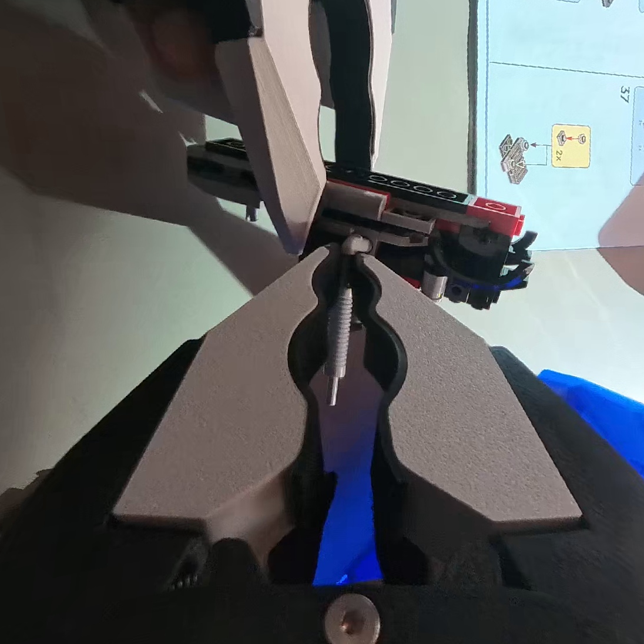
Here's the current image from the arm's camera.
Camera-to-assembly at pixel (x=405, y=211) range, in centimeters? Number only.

15.0

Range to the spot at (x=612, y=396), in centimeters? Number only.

20.1

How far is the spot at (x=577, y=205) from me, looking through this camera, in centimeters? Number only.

25.7

